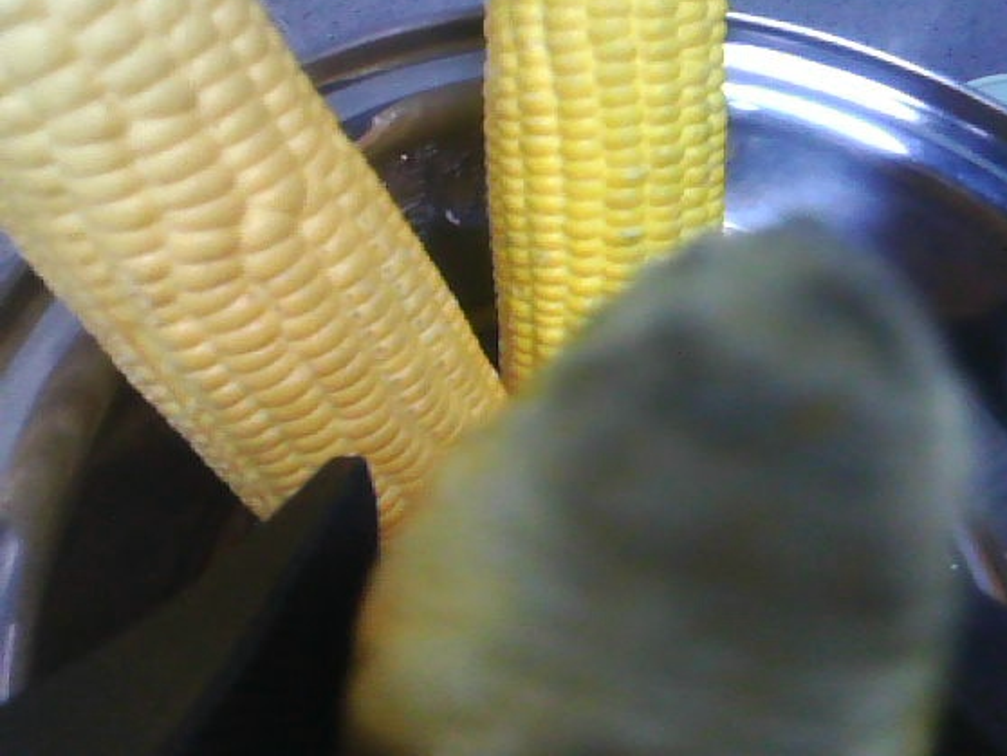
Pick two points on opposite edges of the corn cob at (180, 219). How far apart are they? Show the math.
True span: about 4.3 cm
Edges: (63, 299), (333, 116)
Span in the image = sqrt((333 - 63)^2 + (299 - 116)^2) = 326 px
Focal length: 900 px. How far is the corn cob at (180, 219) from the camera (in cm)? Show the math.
Distance from the camera = focal length * true span / span in the image = 900 * 4.3 / 326 = 11.9 cm
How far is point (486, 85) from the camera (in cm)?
16.7
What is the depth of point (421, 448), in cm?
14.5
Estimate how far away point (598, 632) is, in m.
0.066
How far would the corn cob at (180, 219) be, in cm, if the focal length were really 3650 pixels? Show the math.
Distance from the camera = focal length * true span / span in the image = 3650 * 4.3 / 326 = 48.1 cm
